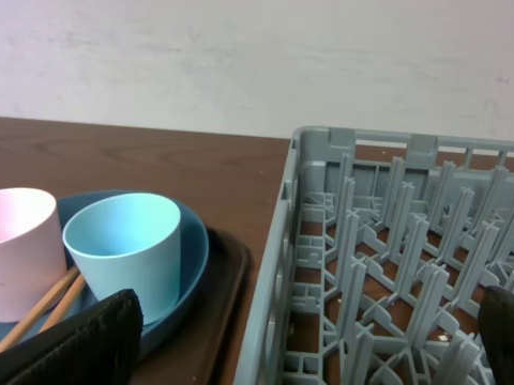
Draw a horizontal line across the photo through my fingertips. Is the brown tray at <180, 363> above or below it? In the photo, the brown tray at <180, 363> is below the fingertips.
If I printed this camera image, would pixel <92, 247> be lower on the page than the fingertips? No.
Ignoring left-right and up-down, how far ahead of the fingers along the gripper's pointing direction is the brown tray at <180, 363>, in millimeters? Approx. 101 mm.
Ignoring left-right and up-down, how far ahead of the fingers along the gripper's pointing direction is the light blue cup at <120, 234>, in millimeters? Approx. 166 mm.
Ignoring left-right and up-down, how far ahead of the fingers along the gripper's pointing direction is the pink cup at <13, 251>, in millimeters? Approx. 117 mm.
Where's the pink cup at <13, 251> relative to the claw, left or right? For the pink cup at <13, 251>, it's left.
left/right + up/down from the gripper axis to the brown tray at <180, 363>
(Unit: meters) The sideways and vertical offset from the gripper's axis to the brown tray at <180, 363> is 0.087 m to the left and 0.143 m down.
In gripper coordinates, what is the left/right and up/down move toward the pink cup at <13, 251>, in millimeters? The sideways and vertical offset from the gripper's axis to the pink cup at <13, 251> is 191 mm to the left and 60 mm down.
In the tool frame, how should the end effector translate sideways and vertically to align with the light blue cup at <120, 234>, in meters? To center the light blue cup at <120, 234> on the tool axis, the gripper moves 0.147 m to the left and 0.076 m down.
